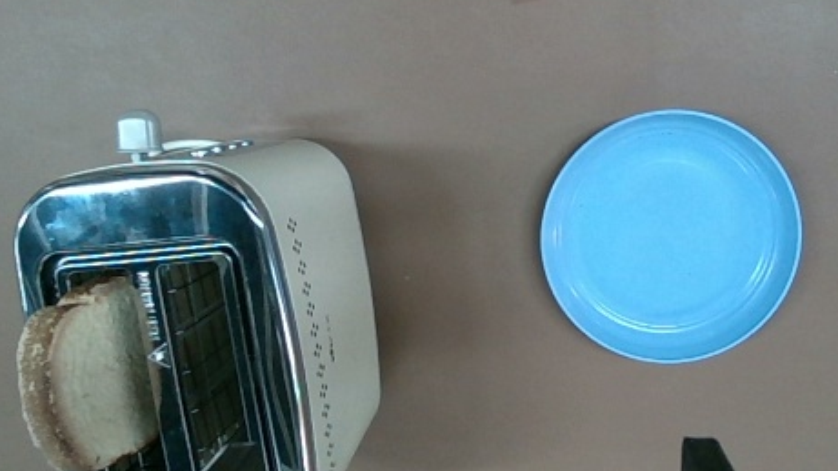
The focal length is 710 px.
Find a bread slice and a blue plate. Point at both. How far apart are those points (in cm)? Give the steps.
Bread slice: at (89, 388), depth ≈ 37.6 cm
Blue plate: at (671, 230), depth ≈ 55.2 cm
Difference across the image ≈ 35.8 cm
Depth difference = 55.2 - 37.6 = 17.6 cm
Total distance = √(difference across the image² + depth difference²) = √(35.8² + 17.6²) = 39.9 cm
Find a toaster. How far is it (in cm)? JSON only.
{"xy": [235, 235], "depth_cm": 38.4}
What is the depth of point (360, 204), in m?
0.565
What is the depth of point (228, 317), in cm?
39.4
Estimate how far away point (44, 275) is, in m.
0.392
